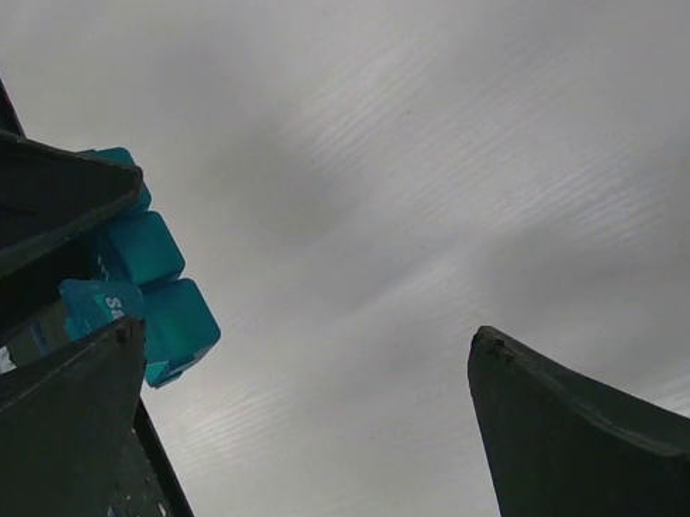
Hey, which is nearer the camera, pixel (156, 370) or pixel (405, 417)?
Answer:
pixel (156, 370)
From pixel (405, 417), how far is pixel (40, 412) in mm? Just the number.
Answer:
212
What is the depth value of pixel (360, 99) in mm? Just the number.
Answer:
277
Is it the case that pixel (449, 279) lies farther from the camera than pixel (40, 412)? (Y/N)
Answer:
Y.
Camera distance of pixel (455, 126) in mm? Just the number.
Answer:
256
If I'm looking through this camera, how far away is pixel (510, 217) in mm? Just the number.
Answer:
248
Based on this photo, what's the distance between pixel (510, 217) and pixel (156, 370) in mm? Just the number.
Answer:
161
